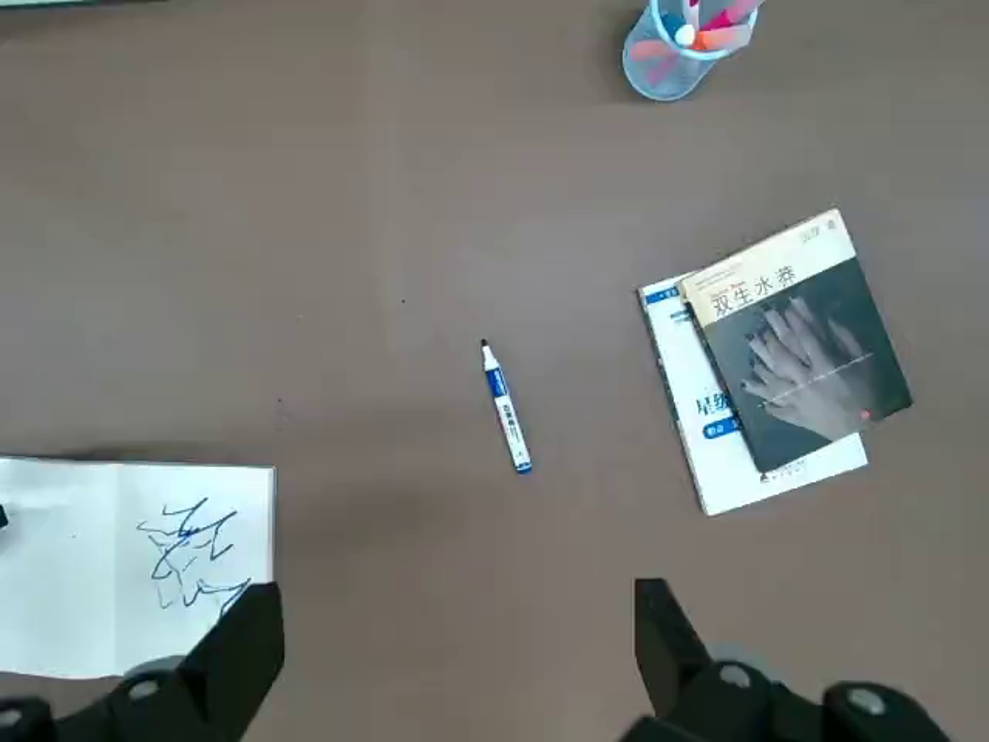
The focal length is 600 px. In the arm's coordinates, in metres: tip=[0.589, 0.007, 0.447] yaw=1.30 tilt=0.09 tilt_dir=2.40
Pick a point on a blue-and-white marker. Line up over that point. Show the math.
Blue-and-white marker: at (496, 379)
Where the gripper would land: (472, 411)
Error right in the image ≈ 0.024 m
Error up in the image ≈ 0.033 m
Image right, in the arm's axes = (cos(yaw), sin(yaw)) = (cos(1.30), sin(1.30)) = (0.267, 0.964)
Image up, in the arm's axes = (-sin(yaw), cos(yaw)) = (-0.964, 0.267)
Move = error right × image right + error up × image up = 0.024 × (0.267, 0.964) + 0.033 × (-0.964, 0.267) = (-0.025, 0.032) m
Goal = tip + move = (0.589, 0.007) + (-0.025, 0.032) = (0.564, 0.039) m
Length of the move = √((-0.025)² + 0.032²) = 0.041 m
Lined up to begin with (within 0.02 m)? 0.041 ≥ 0.02, so no
